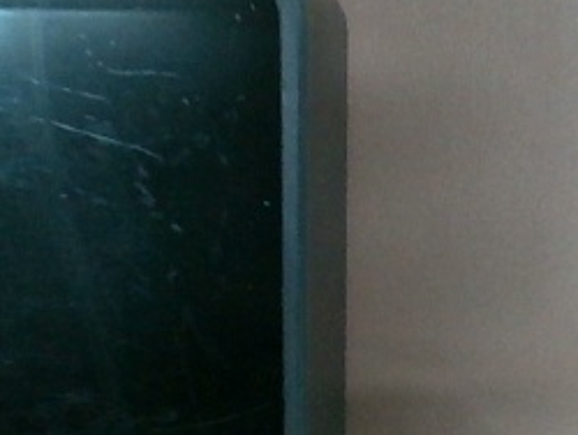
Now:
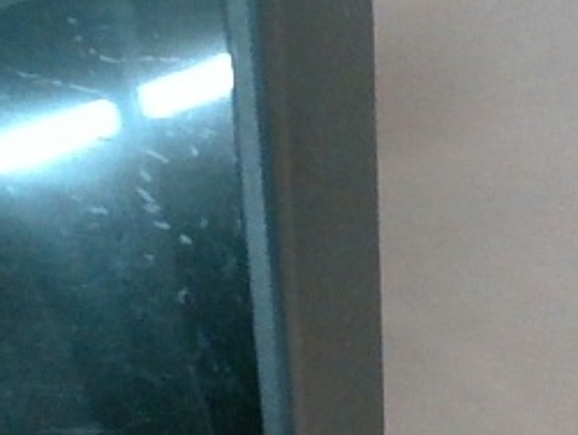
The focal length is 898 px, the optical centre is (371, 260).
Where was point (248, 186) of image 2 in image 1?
moved
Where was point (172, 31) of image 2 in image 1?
moved
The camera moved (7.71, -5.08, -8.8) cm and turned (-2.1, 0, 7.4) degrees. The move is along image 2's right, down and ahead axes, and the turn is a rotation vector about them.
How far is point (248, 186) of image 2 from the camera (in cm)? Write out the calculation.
Match in image 1: it moved, so can't triangulate
Depth: about 11.9 cm
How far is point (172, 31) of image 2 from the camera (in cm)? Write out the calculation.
Match in image 1: it moved, so can't triangulate
Depth: about 20.7 cm
